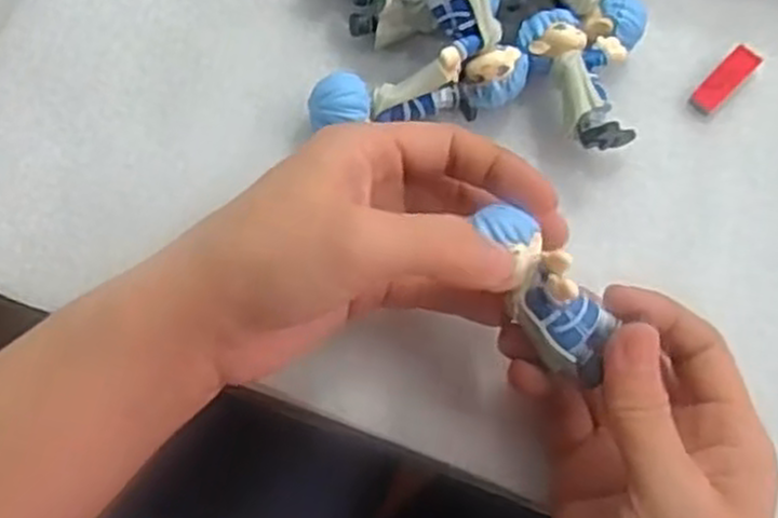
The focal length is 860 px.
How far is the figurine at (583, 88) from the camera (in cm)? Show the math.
Opposite edges: (544, 10), (624, 146)
Real size ≈ 6.5 cm
Size in pixels = √((624 − 544)² + (146 − 10)²) = 158 px
Distance from the camera = focal length × real size ÷ size in pixels = 860 × 6.5 ÷ 158 = 35.4 cm
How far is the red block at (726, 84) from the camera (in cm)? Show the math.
Opposite edges: (753, 50), (696, 110)
Real size ≈ 3.5 cm
Size in pixels = √((753 − 696)² + (110 − 50)²) = 83 px
Distance from the camera = focal length × real size ÷ size in pixels = 860 × 3.5 ÷ 83 = 36.3 cm
